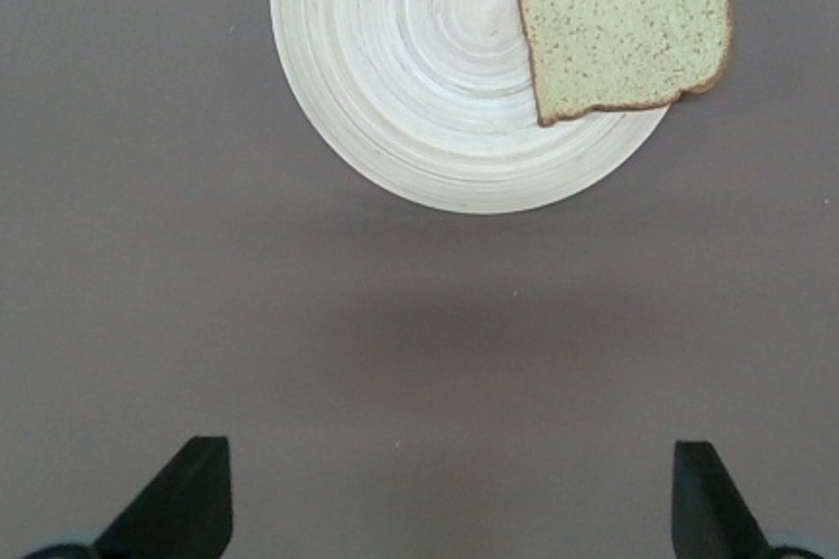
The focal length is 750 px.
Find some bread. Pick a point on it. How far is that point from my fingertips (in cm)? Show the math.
Where the fingertips would meet: pixel (455, 456), depth: about 16.4 cm
Bread: pixel (627, 28), depth: about 51.2 cm
Ahead = object depth - fingertip depth = 51.2 - 16.4 = 34.8 cm
Right of the fingertips: about 9.5 cm
Down from the fingertips: about -16.1 cm
Distance = sqrt(ahead^2 + right^2 + down^2) = sqrt(34.8^2 + 9.5^2 + (-16.1)^2) = 39.5 cm
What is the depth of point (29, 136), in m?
0.574
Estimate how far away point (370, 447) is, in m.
0.621
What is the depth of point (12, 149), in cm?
57.6
